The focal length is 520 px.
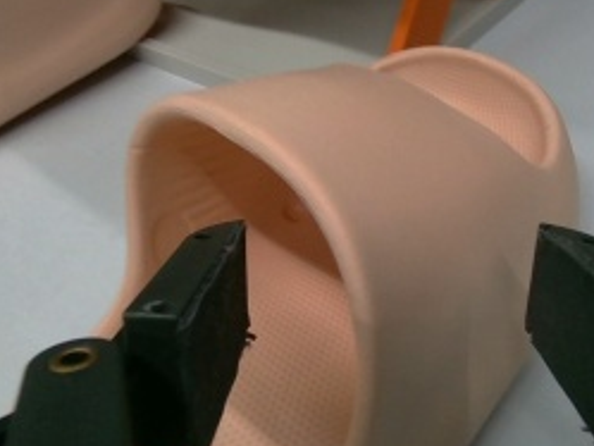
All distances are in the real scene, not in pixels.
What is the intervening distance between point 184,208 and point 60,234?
0.10 meters

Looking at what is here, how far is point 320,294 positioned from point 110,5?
0.22 meters

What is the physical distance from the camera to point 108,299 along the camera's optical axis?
0.635ft

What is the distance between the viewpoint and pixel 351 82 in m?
0.13

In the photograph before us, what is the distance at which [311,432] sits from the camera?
13.7 cm

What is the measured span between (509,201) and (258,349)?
0.281 ft

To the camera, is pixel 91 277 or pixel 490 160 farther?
pixel 91 277

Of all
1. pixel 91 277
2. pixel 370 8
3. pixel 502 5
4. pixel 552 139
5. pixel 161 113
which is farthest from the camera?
pixel 370 8

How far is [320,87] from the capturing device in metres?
0.12

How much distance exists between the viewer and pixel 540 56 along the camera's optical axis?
0.834 feet

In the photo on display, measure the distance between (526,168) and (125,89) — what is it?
0.25 metres

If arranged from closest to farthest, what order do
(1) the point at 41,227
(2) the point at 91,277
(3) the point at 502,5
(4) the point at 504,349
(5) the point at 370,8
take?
(4) the point at 504,349, (2) the point at 91,277, (1) the point at 41,227, (3) the point at 502,5, (5) the point at 370,8

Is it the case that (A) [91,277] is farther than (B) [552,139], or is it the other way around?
(A) [91,277]

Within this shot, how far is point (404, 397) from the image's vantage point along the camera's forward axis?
0.312 feet

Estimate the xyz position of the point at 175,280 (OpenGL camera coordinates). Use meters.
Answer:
(-0.018, -0.008, -0.078)

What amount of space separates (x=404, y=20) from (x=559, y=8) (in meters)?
0.12

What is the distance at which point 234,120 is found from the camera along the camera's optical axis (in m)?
0.11

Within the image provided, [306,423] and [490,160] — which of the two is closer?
[490,160]

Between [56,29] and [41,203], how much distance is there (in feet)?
0.33

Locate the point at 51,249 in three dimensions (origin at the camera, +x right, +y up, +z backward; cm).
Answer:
(-9.9, -1.1, -21.9)

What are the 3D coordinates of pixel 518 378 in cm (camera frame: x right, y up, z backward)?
(6.2, -4.4, -14.1)

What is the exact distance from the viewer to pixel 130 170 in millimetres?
135

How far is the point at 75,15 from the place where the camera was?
11.21 inches
